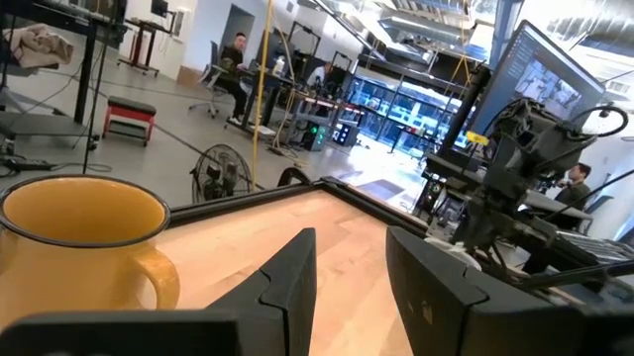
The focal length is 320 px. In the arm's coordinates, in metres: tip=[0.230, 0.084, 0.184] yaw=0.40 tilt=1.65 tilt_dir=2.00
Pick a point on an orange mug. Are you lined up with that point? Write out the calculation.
Orange mug: at (82, 222)
Spot straight below the gripper: below the image
Offset right in the image: about -0.178 m
Offset up in the image: about 0.151 m
Image right, in the arm's axes = (cos(yaw), sin(yaw)) = (cos(0.40), sin(0.40)) = (0.921, 0.389)
Image up, in the arm's axes = (-sin(yaw), cos(yaw)) = (-0.389, 0.921)
Move = offset right * image right + offset up * image up = -0.178 * (0.921, 0.389) + 0.151 * (-0.389, 0.921) = (-0.223, 0.070) m
Goal = tip + move = (0.230, 0.084) + (-0.223, 0.070) = (0.007, 0.154) m
Length of the move = sqrt((-0.223)^2 + 0.070^2) = 0.234 m
Lined up (within 0.02 m)? 0.234 >= 0.02, so no
